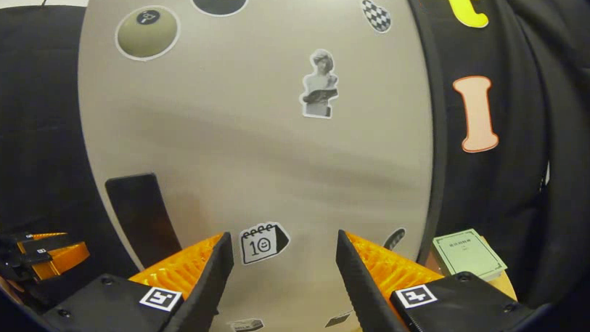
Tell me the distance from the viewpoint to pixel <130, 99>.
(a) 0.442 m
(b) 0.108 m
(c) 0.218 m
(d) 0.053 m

(b) 0.108 m

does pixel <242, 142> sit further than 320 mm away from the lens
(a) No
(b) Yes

(a) No

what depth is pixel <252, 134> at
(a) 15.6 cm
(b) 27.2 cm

(a) 15.6 cm

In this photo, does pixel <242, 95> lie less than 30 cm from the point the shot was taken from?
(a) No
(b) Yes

(b) Yes

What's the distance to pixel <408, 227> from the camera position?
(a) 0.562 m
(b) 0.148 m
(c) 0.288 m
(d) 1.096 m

(c) 0.288 m

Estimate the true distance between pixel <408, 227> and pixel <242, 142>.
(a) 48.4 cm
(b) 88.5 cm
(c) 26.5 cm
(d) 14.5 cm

(c) 26.5 cm

